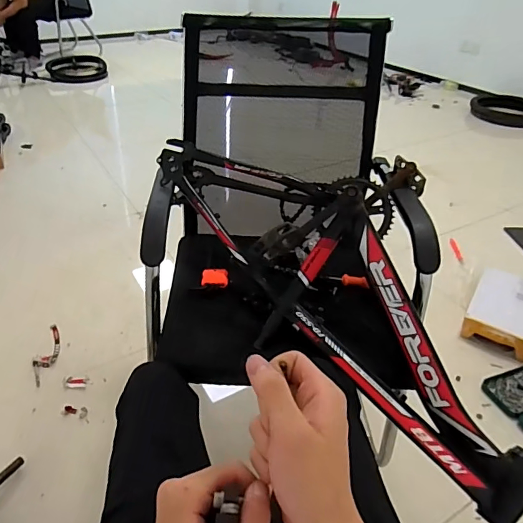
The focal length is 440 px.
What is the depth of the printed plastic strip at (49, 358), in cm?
135.9
